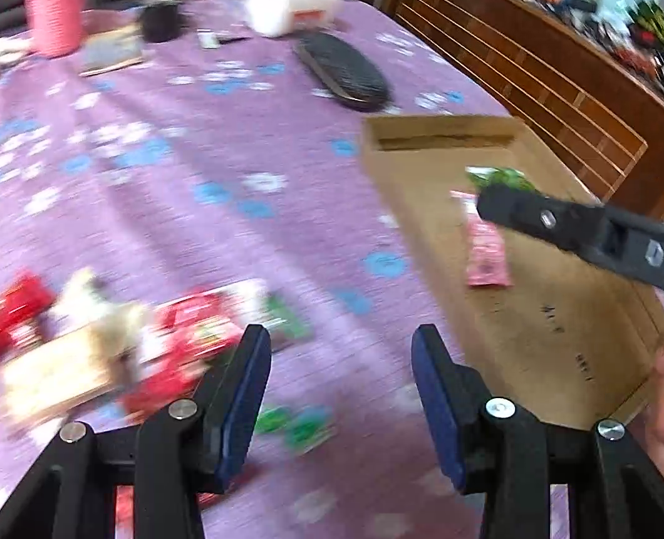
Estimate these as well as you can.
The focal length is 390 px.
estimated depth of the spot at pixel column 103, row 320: 0.188 m.
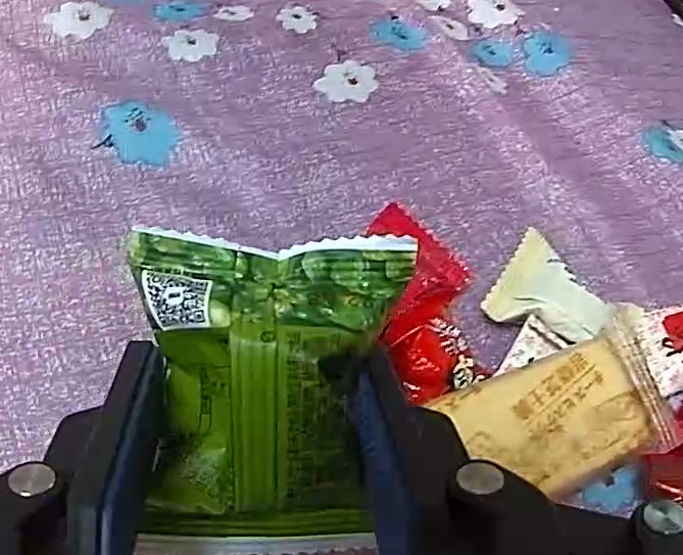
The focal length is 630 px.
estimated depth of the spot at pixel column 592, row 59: 0.298 m.
